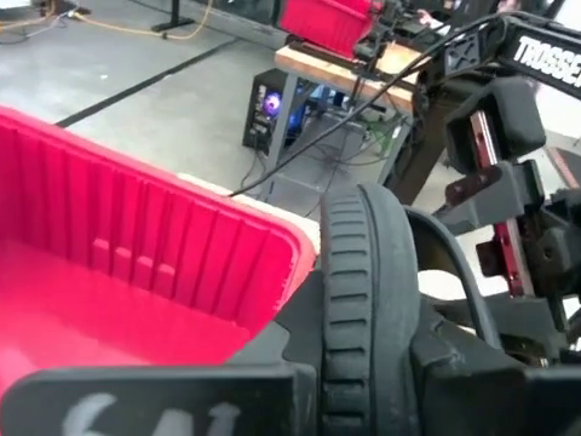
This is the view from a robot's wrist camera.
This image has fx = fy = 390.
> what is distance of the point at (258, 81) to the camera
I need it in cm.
239.8 centimeters
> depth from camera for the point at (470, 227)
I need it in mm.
198 millimeters
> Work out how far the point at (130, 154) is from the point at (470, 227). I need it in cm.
245.1 centimeters
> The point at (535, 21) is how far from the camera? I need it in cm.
32.6 centimeters
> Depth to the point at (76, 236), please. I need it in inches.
22.0 inches
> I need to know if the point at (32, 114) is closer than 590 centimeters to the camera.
Yes
